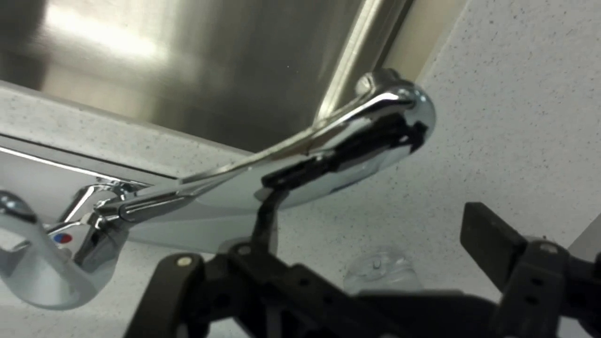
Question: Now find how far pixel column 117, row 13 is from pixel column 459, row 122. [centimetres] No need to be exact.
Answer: 34

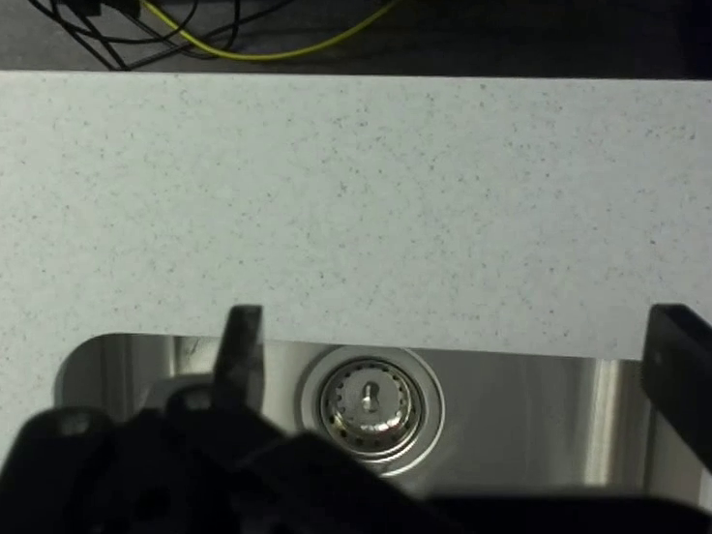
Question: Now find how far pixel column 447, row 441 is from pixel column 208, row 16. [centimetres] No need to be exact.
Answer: 94

